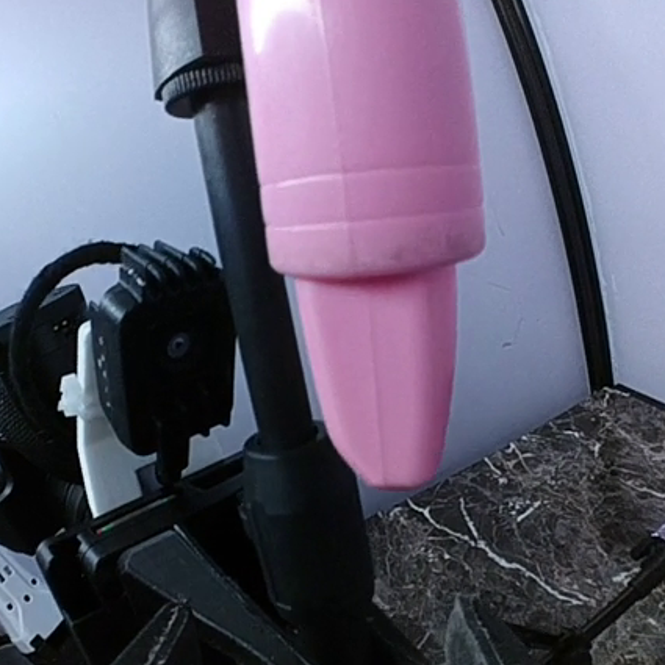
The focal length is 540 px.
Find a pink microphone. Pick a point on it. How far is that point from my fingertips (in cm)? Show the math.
Where the fingertips would meet: at (324, 628), depth ≈ 9.4 cm
Pink microphone: at (359, 80), depth ≈ 5.9 cm
Ahead = object depth - fingertip depth = 5.9 - 9.4 = -3.5 cm
Right of the fingertips ≈ 0.4 cm
Down from the fingertips ≈ -8.5 cm
Distance = √(ahead² + right² + down²) = √((-3.5)² + 0.4² + (-8.5)²) = 9.2 cm
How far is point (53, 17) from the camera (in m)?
0.464
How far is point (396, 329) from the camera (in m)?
0.071
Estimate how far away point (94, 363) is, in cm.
14.3
